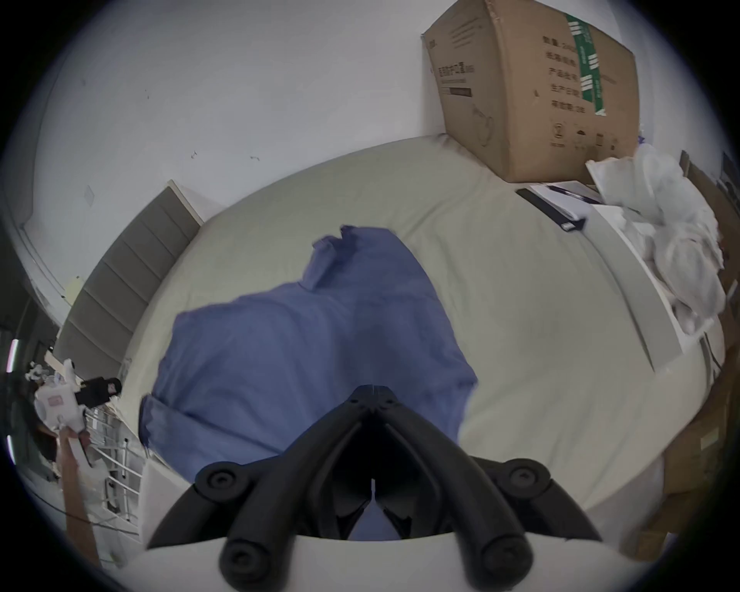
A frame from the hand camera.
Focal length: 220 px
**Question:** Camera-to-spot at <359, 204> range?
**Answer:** about 495 millimetres

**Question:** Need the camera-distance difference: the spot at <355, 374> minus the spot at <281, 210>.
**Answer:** about -396 millimetres

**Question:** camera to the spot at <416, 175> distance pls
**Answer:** about 522 millimetres

